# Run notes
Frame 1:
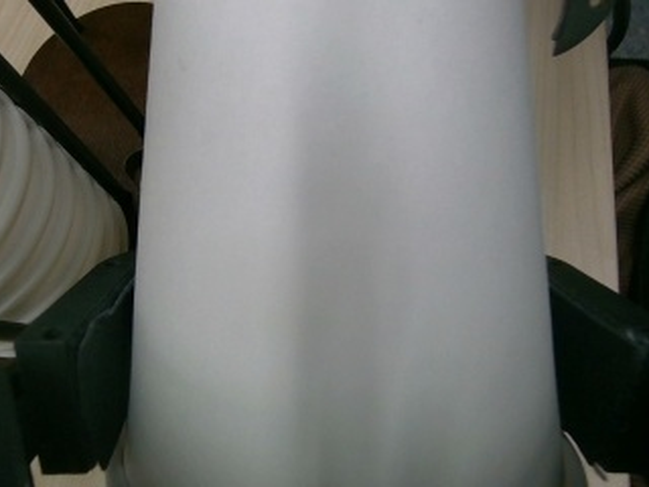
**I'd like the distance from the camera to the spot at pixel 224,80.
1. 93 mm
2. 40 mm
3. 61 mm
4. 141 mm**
3.

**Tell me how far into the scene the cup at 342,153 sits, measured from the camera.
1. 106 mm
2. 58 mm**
2.

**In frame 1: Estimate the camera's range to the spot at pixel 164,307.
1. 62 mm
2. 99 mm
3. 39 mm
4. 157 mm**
1.

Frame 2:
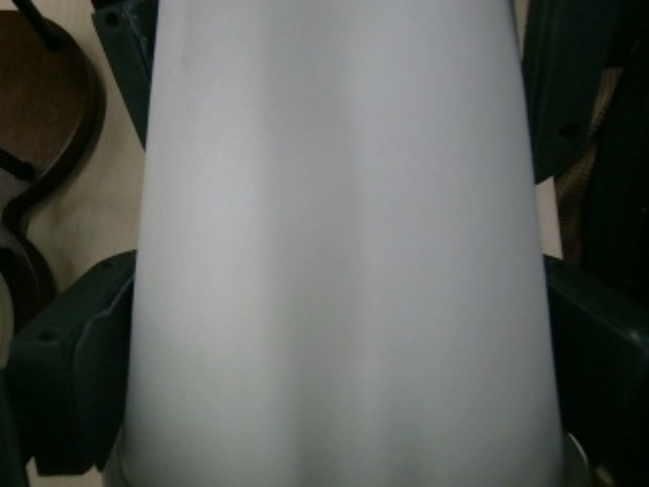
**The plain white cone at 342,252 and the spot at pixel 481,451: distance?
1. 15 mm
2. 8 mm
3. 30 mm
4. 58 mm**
3.

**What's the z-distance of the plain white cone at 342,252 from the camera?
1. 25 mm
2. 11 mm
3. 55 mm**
3.

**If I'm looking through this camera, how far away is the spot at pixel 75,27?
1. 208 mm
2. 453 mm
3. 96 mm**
1.

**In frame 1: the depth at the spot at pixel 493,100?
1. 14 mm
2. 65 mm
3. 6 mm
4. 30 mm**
2.

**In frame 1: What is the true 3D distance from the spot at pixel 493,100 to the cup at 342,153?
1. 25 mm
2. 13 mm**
1.

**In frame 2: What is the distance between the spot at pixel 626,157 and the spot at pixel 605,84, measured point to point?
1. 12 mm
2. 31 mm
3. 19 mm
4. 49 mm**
4.

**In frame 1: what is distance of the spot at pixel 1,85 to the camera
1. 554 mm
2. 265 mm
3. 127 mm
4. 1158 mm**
3.

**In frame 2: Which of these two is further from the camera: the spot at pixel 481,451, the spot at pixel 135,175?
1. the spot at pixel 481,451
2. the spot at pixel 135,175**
2.

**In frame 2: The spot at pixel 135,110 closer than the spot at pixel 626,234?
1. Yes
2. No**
1.

